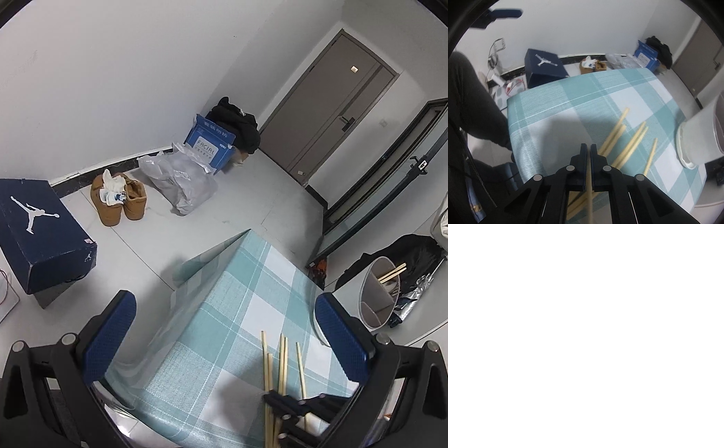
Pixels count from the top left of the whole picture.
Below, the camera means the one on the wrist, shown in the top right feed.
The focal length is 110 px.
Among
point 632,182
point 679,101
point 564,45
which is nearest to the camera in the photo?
point 632,182

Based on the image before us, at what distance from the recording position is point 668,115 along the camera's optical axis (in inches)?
7.55

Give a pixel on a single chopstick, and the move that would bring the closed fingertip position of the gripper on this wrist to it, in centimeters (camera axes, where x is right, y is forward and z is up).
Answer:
(590,194), offset (0.0, -3.2, -4.8)

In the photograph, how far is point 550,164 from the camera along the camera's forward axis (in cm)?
11.2

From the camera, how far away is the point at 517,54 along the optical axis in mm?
522

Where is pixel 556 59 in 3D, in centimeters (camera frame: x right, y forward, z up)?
(-23.2, 64.4, 42.8)

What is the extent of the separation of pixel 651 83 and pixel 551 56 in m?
0.69

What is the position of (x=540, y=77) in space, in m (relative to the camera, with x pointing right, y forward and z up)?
(-0.240, 0.459, 0.207)

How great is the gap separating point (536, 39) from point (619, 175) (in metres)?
0.84

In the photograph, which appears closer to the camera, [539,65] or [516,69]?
[539,65]

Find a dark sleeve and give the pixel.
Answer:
(474, 103)

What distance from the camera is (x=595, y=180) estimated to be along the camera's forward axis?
0.07 m

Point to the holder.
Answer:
(698, 137)

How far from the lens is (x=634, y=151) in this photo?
141 mm

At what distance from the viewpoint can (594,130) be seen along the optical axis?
0.14m

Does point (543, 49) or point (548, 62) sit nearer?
point (548, 62)

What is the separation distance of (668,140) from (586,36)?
2.908ft

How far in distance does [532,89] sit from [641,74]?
0.830 feet

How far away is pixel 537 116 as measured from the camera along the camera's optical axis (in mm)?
135

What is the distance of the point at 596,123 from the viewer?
148 millimetres
